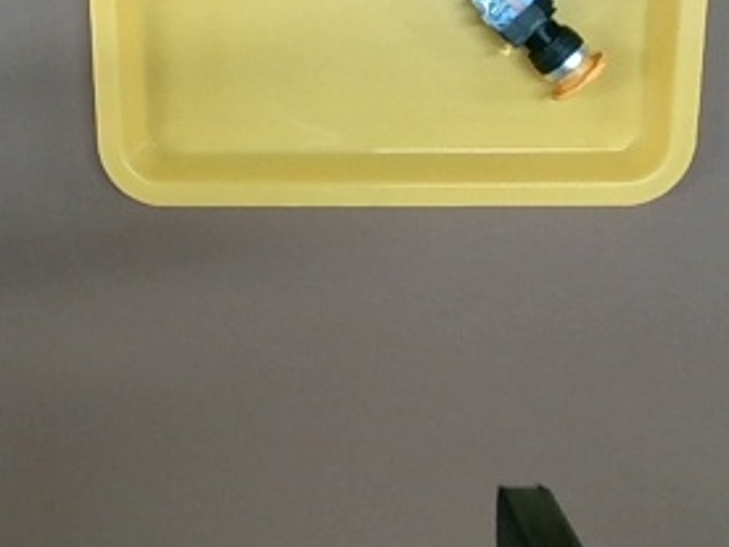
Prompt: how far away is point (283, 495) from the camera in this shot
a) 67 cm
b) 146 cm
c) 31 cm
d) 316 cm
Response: a

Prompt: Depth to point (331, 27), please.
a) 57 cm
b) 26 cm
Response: a

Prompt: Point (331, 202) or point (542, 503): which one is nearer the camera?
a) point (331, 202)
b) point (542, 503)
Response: b

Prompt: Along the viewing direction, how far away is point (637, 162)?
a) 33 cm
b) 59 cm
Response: b

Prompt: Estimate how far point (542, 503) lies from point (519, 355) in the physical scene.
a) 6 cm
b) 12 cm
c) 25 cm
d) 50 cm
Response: d

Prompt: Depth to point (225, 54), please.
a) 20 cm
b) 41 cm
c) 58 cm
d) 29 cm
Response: c

